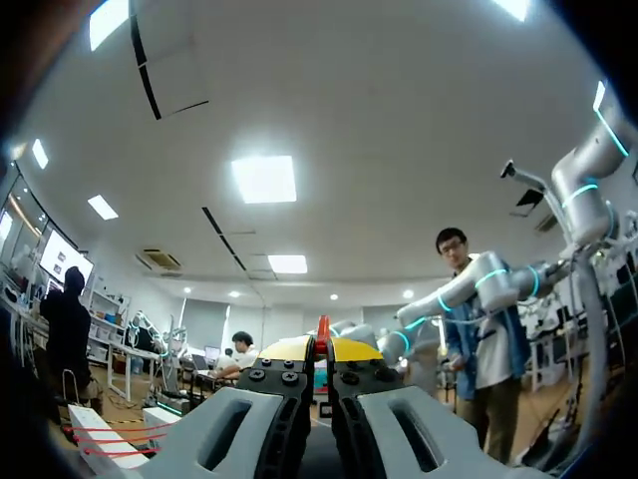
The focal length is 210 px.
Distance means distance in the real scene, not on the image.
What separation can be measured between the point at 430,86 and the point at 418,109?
0.779 ft

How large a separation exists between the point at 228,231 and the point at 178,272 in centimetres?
237.6

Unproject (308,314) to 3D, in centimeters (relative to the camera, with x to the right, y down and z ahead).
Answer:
(-39.0, 174.3, 523.9)

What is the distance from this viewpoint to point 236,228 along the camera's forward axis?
2640 mm

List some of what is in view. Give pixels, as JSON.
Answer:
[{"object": "red tape", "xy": [321, 336]}]

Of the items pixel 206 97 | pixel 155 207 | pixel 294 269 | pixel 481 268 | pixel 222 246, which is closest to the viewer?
pixel 481 268

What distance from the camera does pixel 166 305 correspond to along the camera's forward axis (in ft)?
15.180

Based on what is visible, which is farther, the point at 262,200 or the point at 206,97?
the point at 262,200

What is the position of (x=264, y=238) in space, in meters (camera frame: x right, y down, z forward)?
(-0.818, -0.126, 2.853)

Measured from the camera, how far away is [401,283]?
165.54 inches

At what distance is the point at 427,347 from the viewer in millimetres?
2051

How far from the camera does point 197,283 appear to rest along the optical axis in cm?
417.7

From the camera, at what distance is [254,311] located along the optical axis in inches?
209.32

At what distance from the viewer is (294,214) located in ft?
8.006

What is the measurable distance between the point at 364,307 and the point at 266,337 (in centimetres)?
266.1

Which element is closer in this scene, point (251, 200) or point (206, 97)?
point (206, 97)

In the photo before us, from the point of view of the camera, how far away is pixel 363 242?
3000 mm

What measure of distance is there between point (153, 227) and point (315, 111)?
2.900 m
